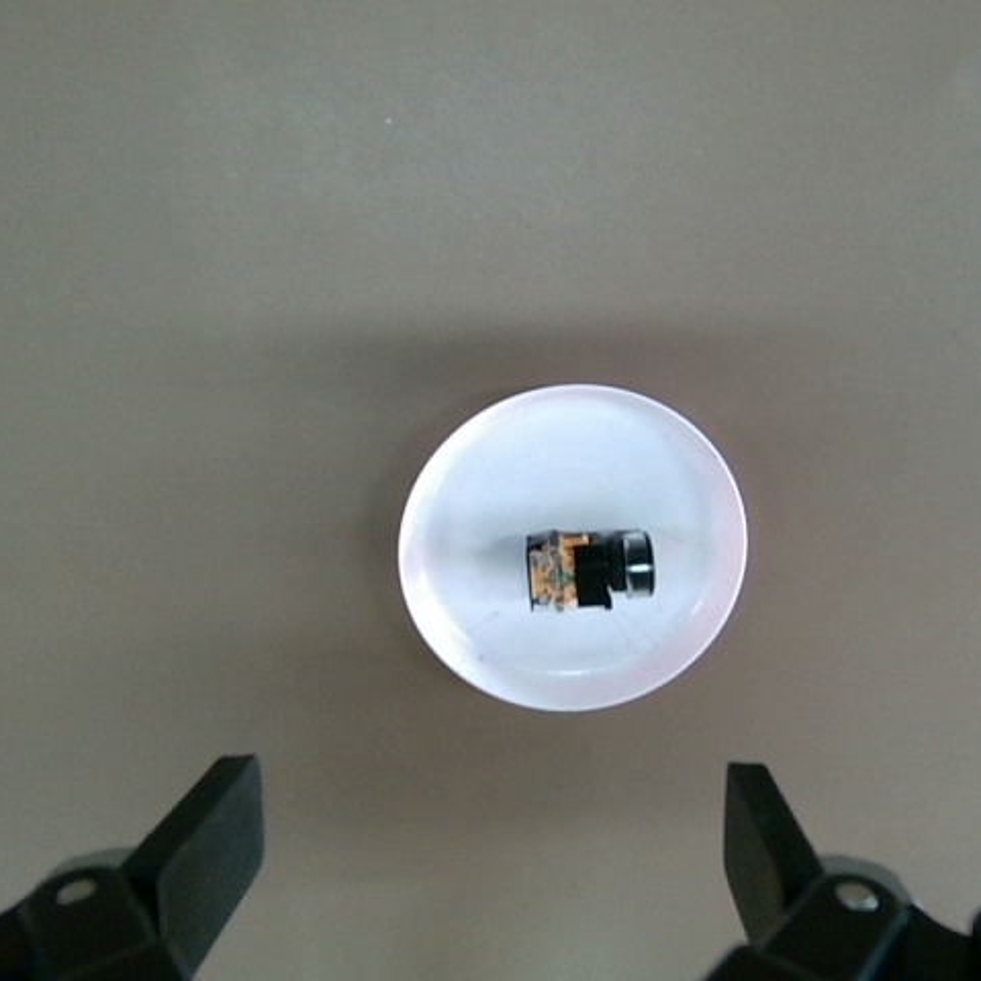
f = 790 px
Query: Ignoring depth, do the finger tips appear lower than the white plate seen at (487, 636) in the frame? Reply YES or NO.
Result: YES.
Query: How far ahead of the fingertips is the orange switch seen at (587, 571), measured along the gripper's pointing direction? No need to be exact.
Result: Approx. 0.24 metres.
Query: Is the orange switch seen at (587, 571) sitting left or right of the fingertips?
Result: Right.
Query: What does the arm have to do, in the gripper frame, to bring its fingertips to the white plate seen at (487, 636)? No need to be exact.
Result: 0.02 metres left, 0.05 metres down and 0.28 metres forward.
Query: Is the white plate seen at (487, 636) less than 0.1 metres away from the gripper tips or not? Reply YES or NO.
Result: NO.
